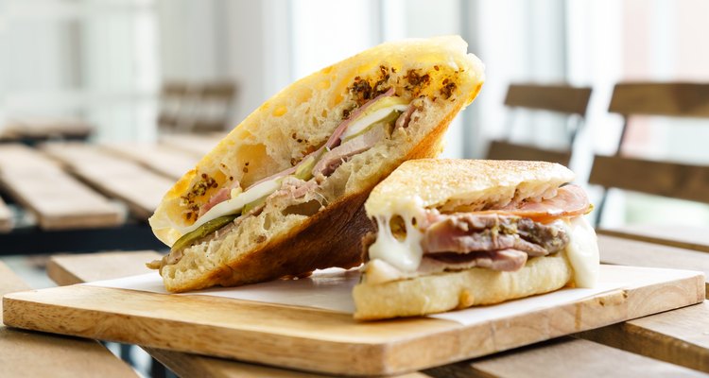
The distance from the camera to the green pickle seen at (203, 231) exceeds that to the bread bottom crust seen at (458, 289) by 89mm.
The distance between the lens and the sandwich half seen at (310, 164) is 629mm.
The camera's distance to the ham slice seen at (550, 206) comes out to 594mm.
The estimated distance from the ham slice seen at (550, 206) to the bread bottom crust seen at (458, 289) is 66mm.
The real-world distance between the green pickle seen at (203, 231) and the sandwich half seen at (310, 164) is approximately 53mm.
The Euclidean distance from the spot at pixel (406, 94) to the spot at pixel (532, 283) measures 104mm.
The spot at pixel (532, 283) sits 568mm from the camera.
